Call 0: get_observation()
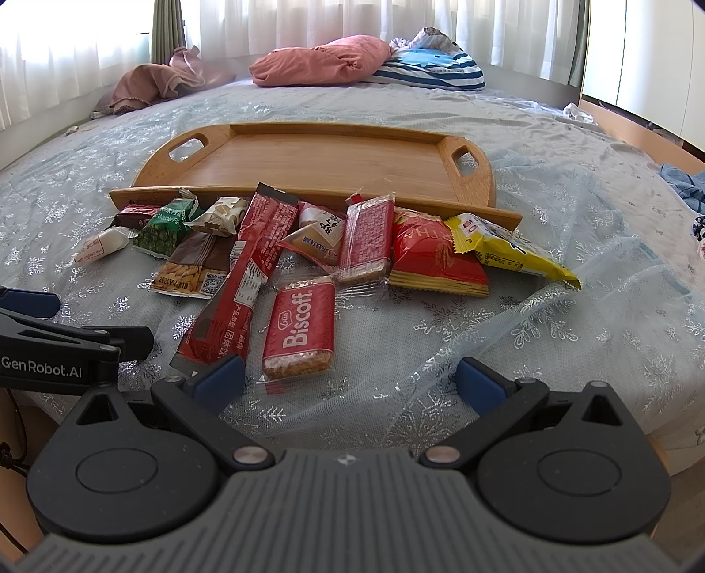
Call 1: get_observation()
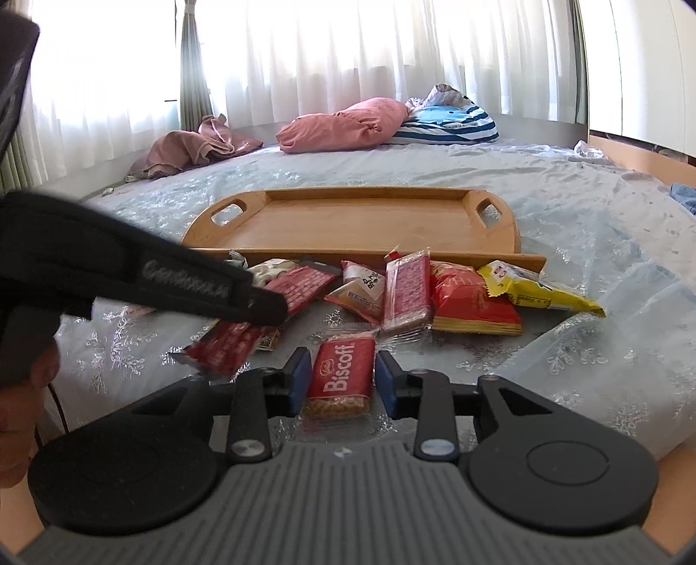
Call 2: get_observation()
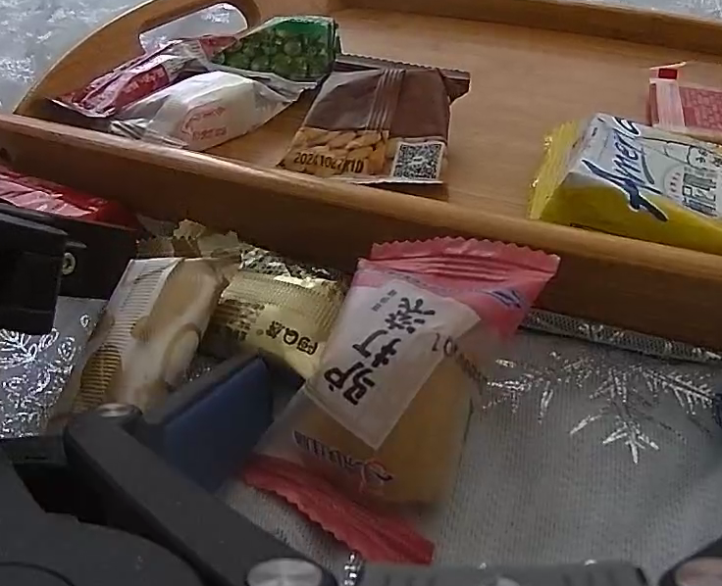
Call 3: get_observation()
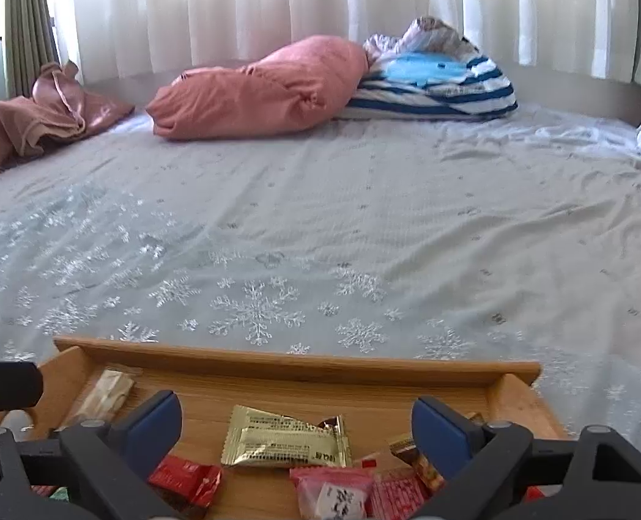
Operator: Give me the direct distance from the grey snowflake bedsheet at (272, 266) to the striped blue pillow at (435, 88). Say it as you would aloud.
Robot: Eighty-six centimetres.
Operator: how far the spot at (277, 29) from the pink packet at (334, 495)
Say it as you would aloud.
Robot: One hundred fifty-three centimetres.
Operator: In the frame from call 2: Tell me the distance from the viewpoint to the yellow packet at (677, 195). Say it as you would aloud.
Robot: Eighteen centimetres.
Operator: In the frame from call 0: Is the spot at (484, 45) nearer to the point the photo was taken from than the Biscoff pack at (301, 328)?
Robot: No.
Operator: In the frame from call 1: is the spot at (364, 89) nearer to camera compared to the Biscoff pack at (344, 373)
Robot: No.
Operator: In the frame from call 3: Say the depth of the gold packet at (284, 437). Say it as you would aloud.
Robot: Twenty-five centimetres.
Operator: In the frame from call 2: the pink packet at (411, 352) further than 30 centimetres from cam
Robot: No.
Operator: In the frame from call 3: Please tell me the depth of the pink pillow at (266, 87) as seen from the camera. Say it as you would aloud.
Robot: Ninety-seven centimetres.
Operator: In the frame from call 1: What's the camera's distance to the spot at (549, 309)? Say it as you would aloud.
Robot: Twenty centimetres.
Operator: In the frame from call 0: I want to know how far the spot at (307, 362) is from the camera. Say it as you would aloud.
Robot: Fourteen centimetres.
